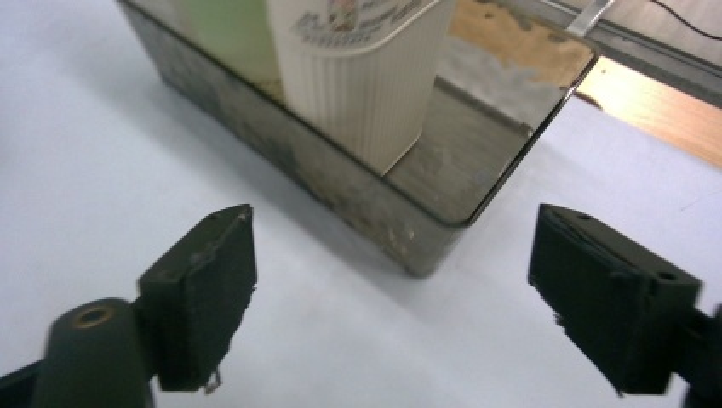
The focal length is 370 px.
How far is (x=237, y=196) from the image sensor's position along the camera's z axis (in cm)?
24.2

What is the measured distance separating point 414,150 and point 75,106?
10.04 inches

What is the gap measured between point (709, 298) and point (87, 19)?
50.9 centimetres

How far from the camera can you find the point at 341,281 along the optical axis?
217 mm

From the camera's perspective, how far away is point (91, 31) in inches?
12.46

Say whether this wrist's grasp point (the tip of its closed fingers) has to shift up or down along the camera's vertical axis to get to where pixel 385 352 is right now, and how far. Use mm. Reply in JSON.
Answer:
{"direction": "down", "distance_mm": 74}

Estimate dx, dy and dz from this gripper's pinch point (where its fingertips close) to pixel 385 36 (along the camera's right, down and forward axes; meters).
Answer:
(0.002, -0.075, 0.040)

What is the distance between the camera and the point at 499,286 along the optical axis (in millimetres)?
218

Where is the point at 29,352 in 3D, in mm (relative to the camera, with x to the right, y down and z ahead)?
(-175, 79, 195)

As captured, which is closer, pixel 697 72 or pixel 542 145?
pixel 542 145

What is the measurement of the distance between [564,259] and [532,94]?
20.9 centimetres

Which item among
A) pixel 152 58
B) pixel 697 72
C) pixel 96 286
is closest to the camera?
pixel 96 286

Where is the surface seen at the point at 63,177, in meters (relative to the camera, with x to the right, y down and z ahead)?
(-0.199, -0.017, 0.247)

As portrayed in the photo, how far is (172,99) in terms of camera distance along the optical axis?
0.281 meters

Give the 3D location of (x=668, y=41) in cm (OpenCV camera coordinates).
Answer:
(109.1, -57.4, 130.2)

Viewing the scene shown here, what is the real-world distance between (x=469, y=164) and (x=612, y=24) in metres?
1.503

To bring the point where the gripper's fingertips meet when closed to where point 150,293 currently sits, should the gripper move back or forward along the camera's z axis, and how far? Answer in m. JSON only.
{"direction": "back", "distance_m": 0.049}

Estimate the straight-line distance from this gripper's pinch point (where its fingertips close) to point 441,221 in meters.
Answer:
0.047

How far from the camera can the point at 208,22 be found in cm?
17.6

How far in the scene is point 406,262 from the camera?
8.32 inches

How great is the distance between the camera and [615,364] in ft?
0.227

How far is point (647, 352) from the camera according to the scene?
0.066 m

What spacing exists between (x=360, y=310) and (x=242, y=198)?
105 mm

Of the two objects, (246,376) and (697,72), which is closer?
(246,376)

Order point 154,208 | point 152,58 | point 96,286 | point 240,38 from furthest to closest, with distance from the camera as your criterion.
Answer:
point 152,58 > point 154,208 > point 96,286 > point 240,38

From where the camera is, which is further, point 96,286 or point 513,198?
point 513,198

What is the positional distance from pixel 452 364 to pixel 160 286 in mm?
174
